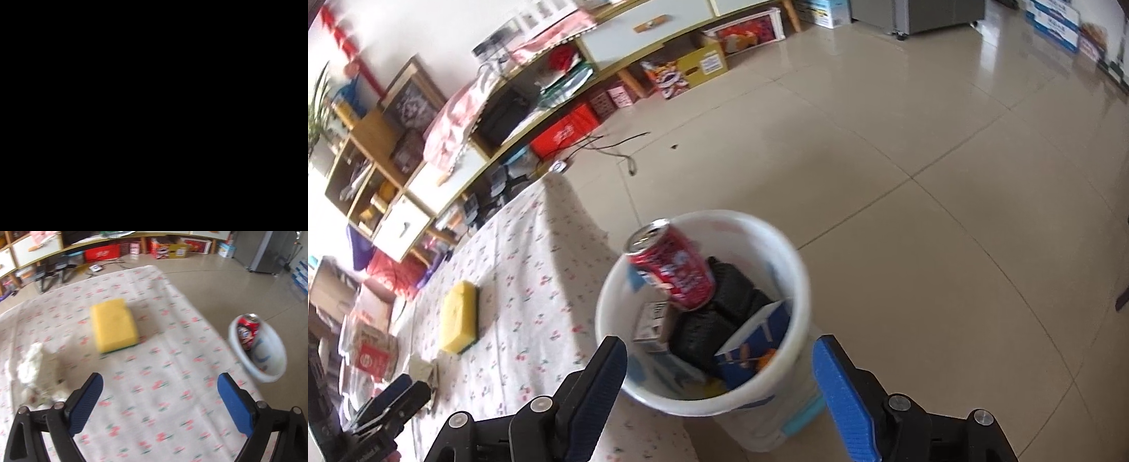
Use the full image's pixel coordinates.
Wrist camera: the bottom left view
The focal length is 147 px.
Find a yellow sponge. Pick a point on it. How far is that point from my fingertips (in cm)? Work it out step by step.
Where the fingertips would meet: pixel (159, 372), depth ≈ 13.1 cm
Yellow sponge: pixel (113, 325), depth ≈ 21.1 cm
Forward = object depth - fingertip depth = 21.1 - 13.1 = 8.0 cm
Right of the fingertips ≈ -6.8 cm
Down from the fingertips ≈ -4.8 cm
Distance = √(forward² + right² + down²) = √(8.0² + (-6.8)² + (-4.8)²) = 11.5 cm
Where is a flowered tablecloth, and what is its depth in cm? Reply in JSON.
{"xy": [154, 423], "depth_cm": 16.5}
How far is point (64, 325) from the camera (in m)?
0.233
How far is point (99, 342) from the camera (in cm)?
19.5
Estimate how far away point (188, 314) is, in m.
0.291
